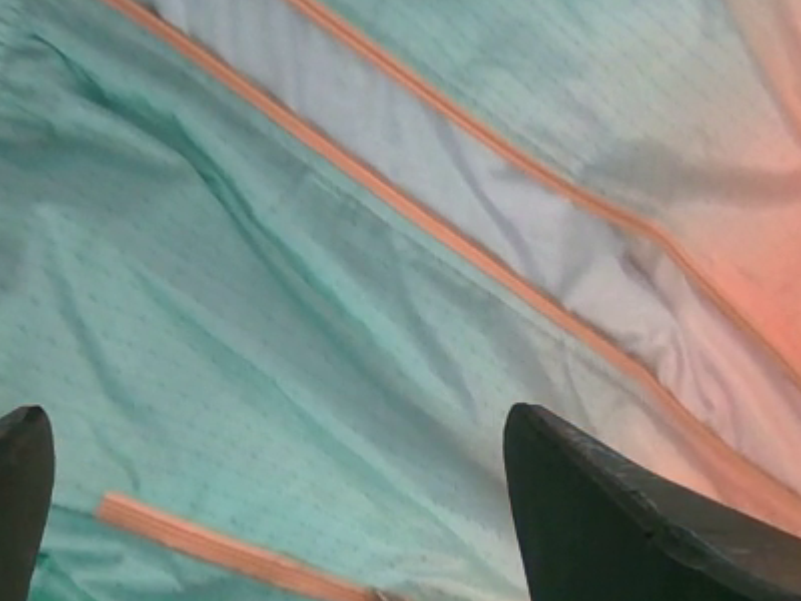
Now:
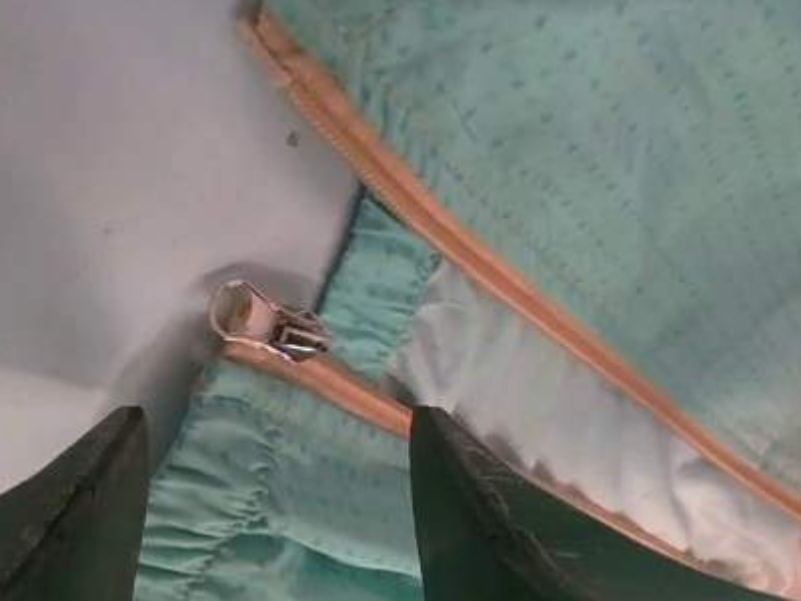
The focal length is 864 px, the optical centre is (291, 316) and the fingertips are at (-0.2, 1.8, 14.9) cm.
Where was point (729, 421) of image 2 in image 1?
[515, 124]
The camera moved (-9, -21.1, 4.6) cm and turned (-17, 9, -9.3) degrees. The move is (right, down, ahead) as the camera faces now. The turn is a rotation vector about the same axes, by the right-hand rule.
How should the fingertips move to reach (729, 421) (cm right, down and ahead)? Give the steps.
Match in image 1: (515, 124)
Lens distortion: small
With the camera's turn undone = (515, 124) rotated by (17, -9, 9.3) degrees = (443, -128)
Parallax in y = -128 − 421 = -549 px
Pixels from centre = -128 − 316 = -444 px
Depth = (focal length × move down − pixels from centre × move ahead) / parallax = (864 × (-21.1) − (-444) × 4.6) / (-549) = (-18230.4 − (-2042.4)) / (-549) = -16188 / (-549) = 29.5 cm
Right of the camera = (x − centre x) × depth / focal length = (729 − 291) × 29.5 / 864 = 15.0 cm
Down from the camera = (y − centre y) × depth / focal length = (421 − 316) × 29.5 / 864 = 3.6 cm
From the fingertips = (right, down, depth) − fingertips = (15.0, 3.6, 29.5) − (-0.2, 1.8, 14.9) = (15.2, 1.8, 14.6) cm
Would the fingertips close on that exact spot? no
